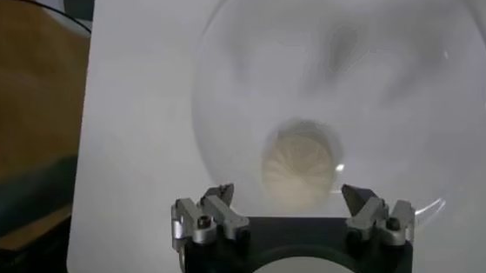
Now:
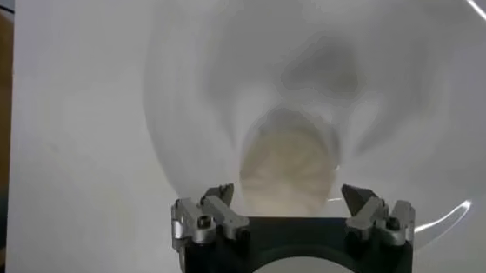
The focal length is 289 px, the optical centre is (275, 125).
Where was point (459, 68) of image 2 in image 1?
[440, 90]
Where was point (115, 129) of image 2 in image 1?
[162, 128]
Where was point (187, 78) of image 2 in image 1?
[222, 90]
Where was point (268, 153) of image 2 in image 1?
[284, 152]
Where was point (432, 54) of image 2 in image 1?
[419, 78]
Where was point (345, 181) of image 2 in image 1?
[345, 181]
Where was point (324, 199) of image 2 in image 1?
[328, 191]
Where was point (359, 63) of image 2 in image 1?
[360, 83]
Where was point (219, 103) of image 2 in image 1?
[246, 111]
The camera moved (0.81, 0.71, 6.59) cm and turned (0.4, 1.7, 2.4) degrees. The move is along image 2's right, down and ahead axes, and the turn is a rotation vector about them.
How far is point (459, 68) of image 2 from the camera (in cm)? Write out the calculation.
In image 1: (440, 90)
Lens distortion: small
Without the rotation = (440, 90) rotated by (-0.4, -1.7, -2.4) degrees = (427, 86)
Parallax in x = 427 - 459 = -32 px
Pixels from centre = 427 - 275 = 152 px
Depth = (focal length · move right - pixels from centre · move ahead) / parallax = (289 · 0.81 - 152 · 6.59) / (-32) = (234.09 - 1001.68) / (-32) = -767.59 / (-32) = 24.0 cm
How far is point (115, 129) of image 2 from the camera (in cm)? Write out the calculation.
In image 1: (162, 128)
Lens distortion: small
Without the rotation = (162, 128) rotated by (-0.4, -1.7, -2.4) degrees = (152, 135)
Parallax in x = 152 - 115 = 37 px
Pixels from centre = 152 - 275 = -123 px
Depth = (focal length · move right - pixels from centre · move ahead) / parallax = (289 · 0.81 - (-123) · 6.59) / 37 = (234.09 - (-810.57)) / 37 = 1044.66 / 37 = 28.2 cm
